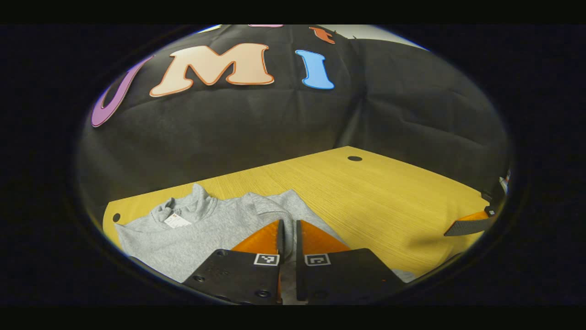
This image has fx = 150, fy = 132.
Q: Where along the depth axis is the wooden table @ (375, 196), counting from the camera?
A: 31.9cm
Q: Find the depth of the spot at pixel (385, 205).
A: 28.0cm
Q: Estimate the true distance between the wooden table @ (375, 196) and the spot at pixel (334, 267).
A: 32.2cm
Q: Hey, which is nearer the camera, the spot at pixel (234, 147) or the spot at pixel (394, 189)?
A: The spot at pixel (394, 189)
Q: Seen from the camera, which is farther off, the spot at pixel (356, 228) or the spot at pixel (334, 267)?
A: The spot at pixel (356, 228)
